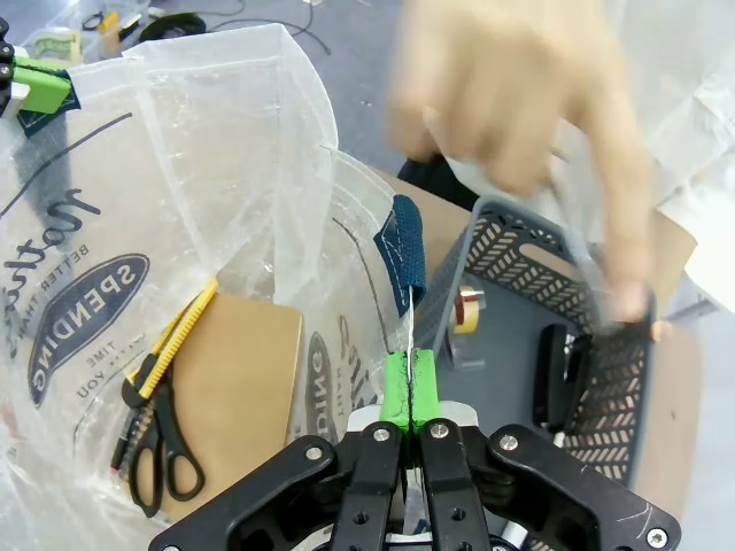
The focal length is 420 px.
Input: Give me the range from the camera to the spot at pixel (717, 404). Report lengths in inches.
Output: The depth is 38.7 in.
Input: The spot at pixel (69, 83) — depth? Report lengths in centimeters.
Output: Somewhere near 16.1 cm.
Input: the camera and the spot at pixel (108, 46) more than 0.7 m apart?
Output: yes
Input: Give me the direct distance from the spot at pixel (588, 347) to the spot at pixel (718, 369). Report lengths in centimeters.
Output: They're about 103.9 cm apart.
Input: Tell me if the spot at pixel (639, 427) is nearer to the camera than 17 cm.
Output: no
